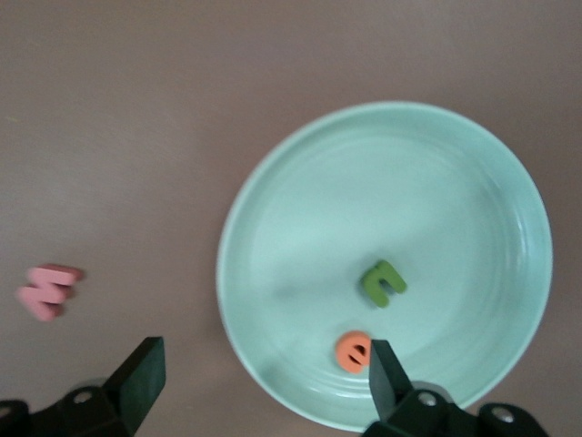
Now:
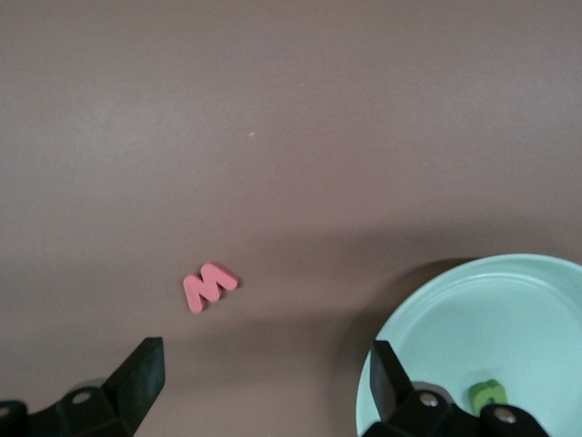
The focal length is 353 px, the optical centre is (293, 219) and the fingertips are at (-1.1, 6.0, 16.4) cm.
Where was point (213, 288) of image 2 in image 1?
[54, 290]
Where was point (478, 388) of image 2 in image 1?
[366, 274]
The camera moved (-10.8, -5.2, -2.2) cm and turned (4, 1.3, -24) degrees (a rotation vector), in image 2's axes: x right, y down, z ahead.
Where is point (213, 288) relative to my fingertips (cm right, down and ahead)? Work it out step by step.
Same point in image 1: (54, 290)
Lens distortion: small
Corrected for the turn = (54, 290) rotated by (-4, -1.3, 24) degrees = (27, 208)
Disparity in x = 27 - 213 = -186 px
Pixels from centre = 27 - 293 = -266 px
Depth = (focal length × move right - pixels from centre × move ahead) / disparity = (353 × (-10.8) - (-266) × (-2.2)) / (-186) = (-3812.4 - 585.2) / (-186) = -4397.6 / (-186) = 23.6 cm
Right of the camera = (x - centre x) × depth / focal length = (213 - 293) × 23.6 / 353 = -5.3 cm
Down from the camera = (y - centre y) × depth / focal length = (288 - 219) × 23.6 / 353 = 4.6 cm
From the fingertips = (right, down, depth) - fingertips = (-5.3, 4.6, 23.6) - (-1.1, 6.0, 16.4) = (-4.2, -1.4, 7.2) cm
Is that point where the fingertips would close? no
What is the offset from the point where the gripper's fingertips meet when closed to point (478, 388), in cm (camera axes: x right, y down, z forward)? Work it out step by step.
Same point in image 1: (366, 274)
Lens distortion: small
Corrected for the turn = (366, 274) rotated by (-4, -1.3, 24) degrees = (325, 322)
Disparity in x = 325 - 478 = -153 px
Pixels from centre = 325 - 293 = 32 px
Depth = (focal length × move right - pixels from centre × move ahead) / disparity = (353 × (-10.8) - 32 × (-2.2)) / (-153) = (-3812.4 - (-70.4)) / (-153) = -3742 / (-153) = 24.5 cm
Right of the camera ≈ 13.1 cm
Down from the camera ≈ 11.8 cm
From the fingertips = (right, down, depth) - fingertips = (13.1, 11.8, 24.5) - (-1.1, 6.0, 16.4) = (14.2, 5.8, 8.1) cm
Is that point where the fingertips would close? no
